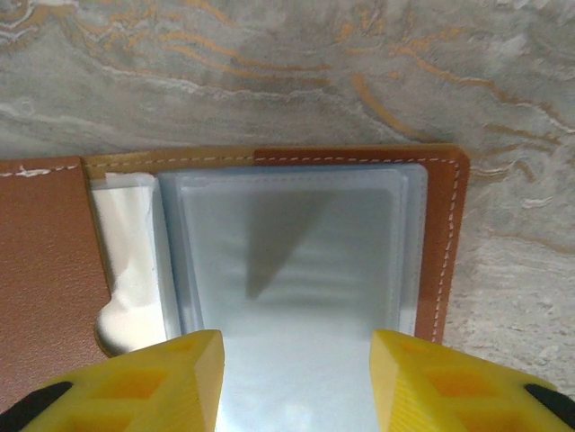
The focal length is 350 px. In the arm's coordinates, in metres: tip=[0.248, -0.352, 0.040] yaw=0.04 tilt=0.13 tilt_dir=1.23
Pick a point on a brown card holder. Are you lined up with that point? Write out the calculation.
Brown card holder: at (52, 279)
Where the gripper would land: (294, 313)
Gap right in the picture ≈ -0.074 m
Gap up in the picture ≈ 0.011 m
Picture right, in the arm's axes = (cos(yaw), sin(yaw)) = (cos(0.04), sin(0.04)) = (0.999, 0.040)
Picture up, in the arm's axes = (-sin(yaw), cos(yaw)) = (-0.040, 0.999)
Move = gap right × picture right + gap up × picture up = -0.074 × (0.999, 0.040) + 0.011 × (-0.040, 0.999) = (-0.074, 0.008) m
Goal = tip + move = (0.248, -0.352) + (-0.074, 0.008) = (0.174, -0.344) m
Distance to move = √((-0.074)² + 0.008²) = 0.074 m
Lined up (within 0.02 m)? 0.074 ≥ 0.02, so no
